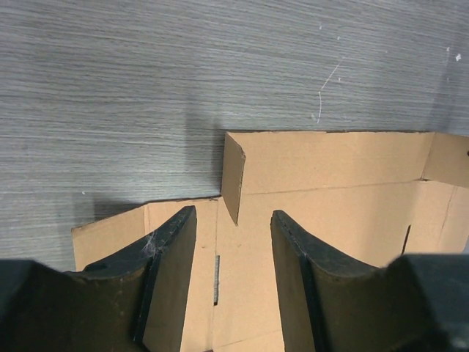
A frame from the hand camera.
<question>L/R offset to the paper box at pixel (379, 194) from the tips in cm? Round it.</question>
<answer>right: 17</answer>
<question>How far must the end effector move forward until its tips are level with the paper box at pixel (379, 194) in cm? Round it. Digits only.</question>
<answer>11</answer>
